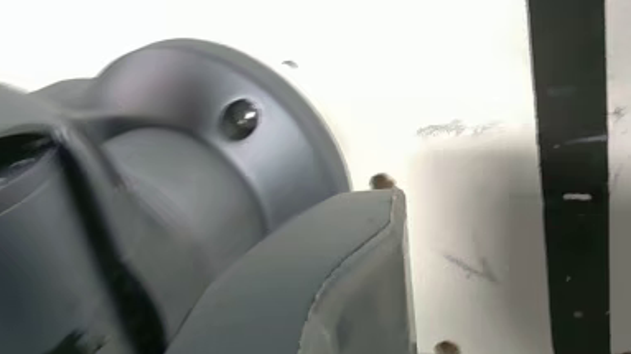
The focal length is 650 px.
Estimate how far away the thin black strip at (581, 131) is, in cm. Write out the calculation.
Actual size ≈ 1.9 cm
Opposite edges: (538, 133), (607, 131)
Size in pixels = √((607 − 538)² + (133 − 131)²) = 69 px
Depth = focal length × actual size ÷ size in pixels = 650 × 1.9 ÷ 69 = 17.9 cm
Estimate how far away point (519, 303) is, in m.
0.222
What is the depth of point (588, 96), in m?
0.178
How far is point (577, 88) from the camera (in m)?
0.178
